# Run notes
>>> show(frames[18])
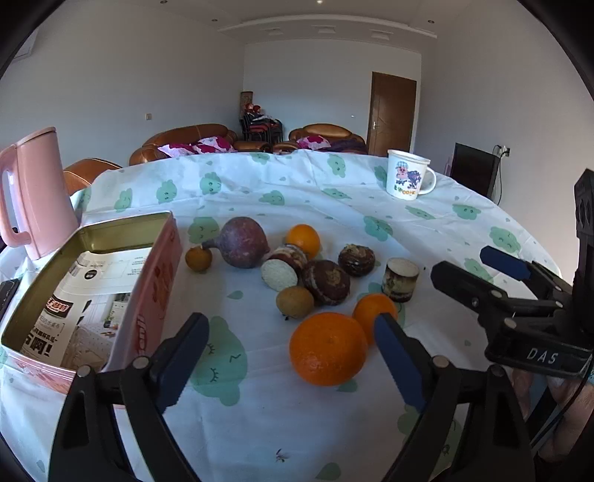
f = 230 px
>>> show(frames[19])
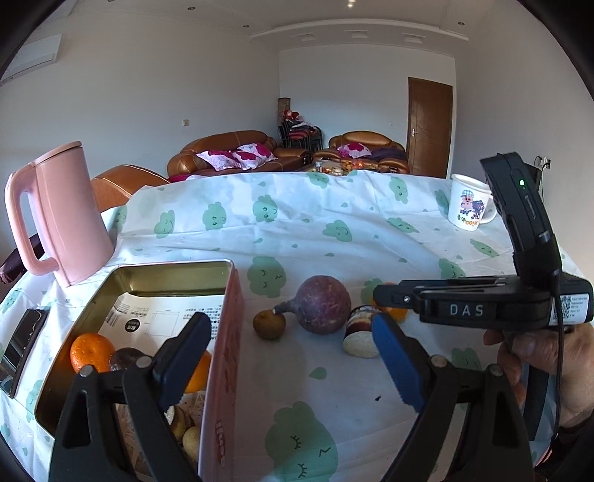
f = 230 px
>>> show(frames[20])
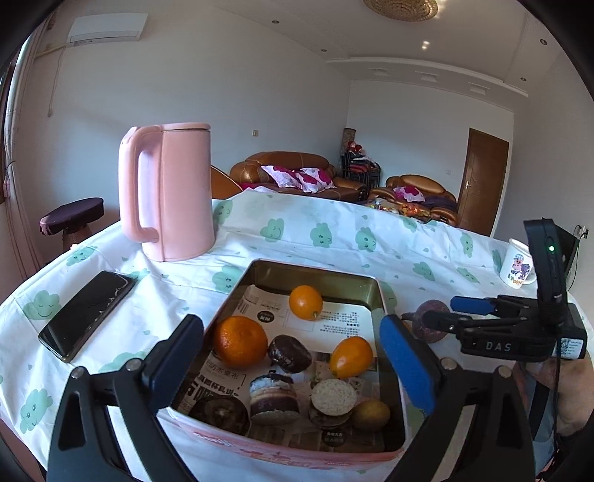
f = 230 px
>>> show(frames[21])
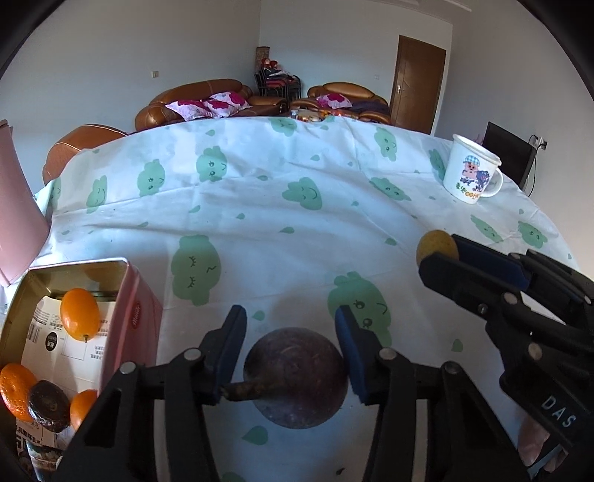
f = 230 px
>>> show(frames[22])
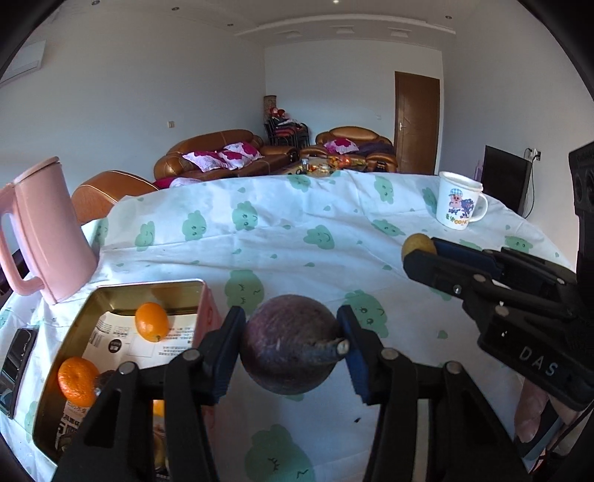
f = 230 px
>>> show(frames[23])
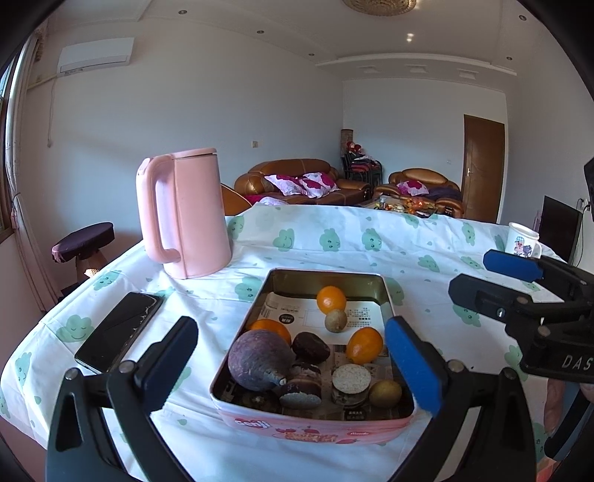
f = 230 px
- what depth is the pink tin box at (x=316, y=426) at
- About 11.4 centimetres
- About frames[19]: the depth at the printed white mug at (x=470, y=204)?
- About 32.7 centimetres
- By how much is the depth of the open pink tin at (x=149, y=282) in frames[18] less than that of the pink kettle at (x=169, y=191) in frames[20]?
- 14.4 centimetres
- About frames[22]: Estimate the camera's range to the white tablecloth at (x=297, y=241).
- About 33.5 centimetres
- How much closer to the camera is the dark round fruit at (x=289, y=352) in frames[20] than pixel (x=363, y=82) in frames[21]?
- 281.9 centimetres
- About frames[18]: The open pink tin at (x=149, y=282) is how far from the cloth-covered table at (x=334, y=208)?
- About 28.5 centimetres
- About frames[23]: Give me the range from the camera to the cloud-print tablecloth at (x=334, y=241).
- About 47.5 centimetres
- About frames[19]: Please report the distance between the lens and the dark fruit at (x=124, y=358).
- About 12.7 centimetres
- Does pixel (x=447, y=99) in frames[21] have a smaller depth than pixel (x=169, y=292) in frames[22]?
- No
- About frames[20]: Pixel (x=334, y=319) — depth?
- About 24.7 centimetres
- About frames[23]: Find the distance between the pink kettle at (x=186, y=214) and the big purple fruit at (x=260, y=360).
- About 27.1 centimetres
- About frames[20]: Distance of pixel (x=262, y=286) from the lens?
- About 28.5 centimetres
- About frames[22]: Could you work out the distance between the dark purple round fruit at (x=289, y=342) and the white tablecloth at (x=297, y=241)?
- About 25.6 centimetres
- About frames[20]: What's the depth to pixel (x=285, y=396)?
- About 12.8 centimetres
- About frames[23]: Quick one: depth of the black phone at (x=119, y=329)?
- About 22.3 centimetres
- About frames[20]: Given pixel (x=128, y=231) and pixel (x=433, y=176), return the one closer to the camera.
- Pixel (x=128, y=231)
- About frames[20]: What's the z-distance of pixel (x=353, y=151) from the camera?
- About 397.8 centimetres
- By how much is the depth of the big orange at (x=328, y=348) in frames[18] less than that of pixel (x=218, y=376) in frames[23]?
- 3.2 centimetres
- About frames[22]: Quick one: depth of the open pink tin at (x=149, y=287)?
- About 19.2 centimetres
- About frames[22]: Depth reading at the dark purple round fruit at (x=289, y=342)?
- About 8.6 centimetres
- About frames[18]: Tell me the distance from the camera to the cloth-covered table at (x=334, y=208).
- About 34.9 centimetres
